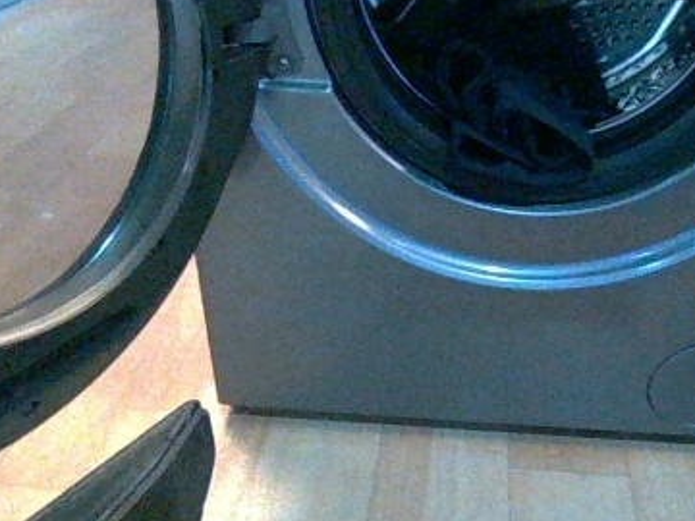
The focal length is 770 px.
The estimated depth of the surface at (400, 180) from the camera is sixty-eight centimetres.
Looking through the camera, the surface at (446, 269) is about seventy-one centimetres away.
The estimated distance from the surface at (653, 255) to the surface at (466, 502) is thirty-one centimetres.
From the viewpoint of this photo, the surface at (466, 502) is seventy-six centimetres away.
